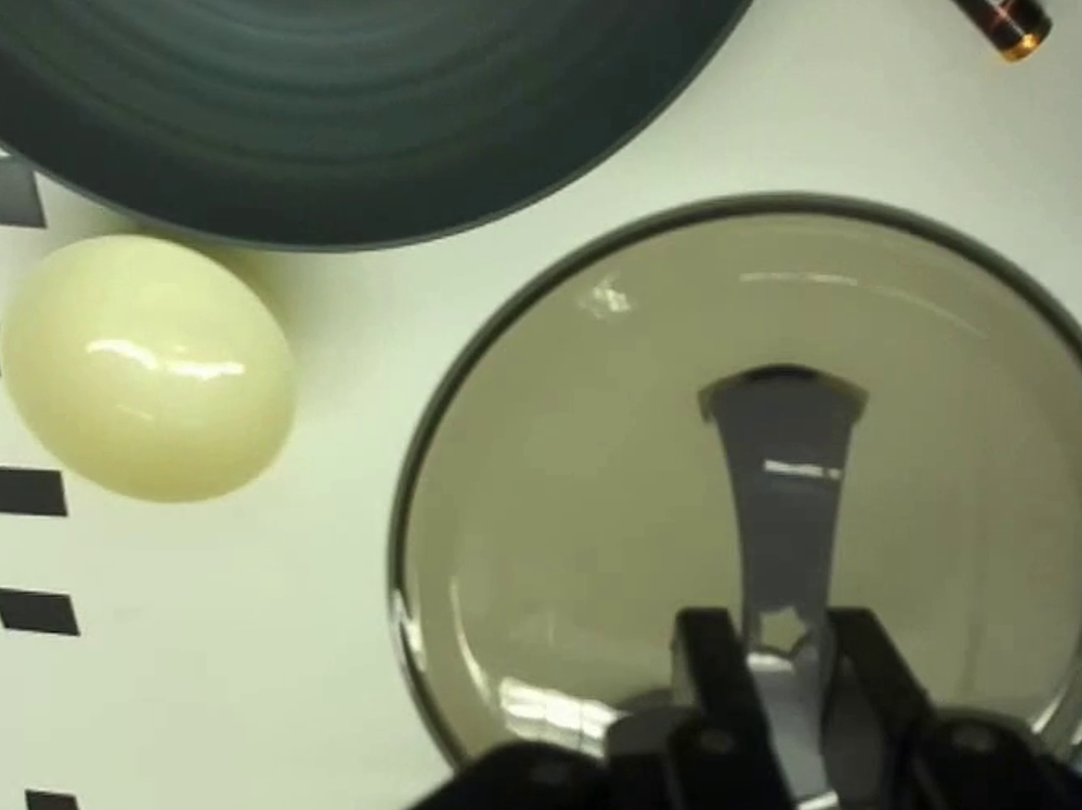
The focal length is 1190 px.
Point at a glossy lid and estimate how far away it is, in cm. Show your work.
Location: (780, 409)
Opposite edges: (767, 199), (774, 705)
Size in the image = √((774 - 767)² + (705 - 199)²) = 506 px
Physical size ≈ 7.2 cm
Depth = focal length · physical size / size in the image = 1190 · 7.2 / 506 = 16.9 cm
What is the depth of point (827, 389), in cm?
17.2
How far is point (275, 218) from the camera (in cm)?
31.2
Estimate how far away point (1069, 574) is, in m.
0.179
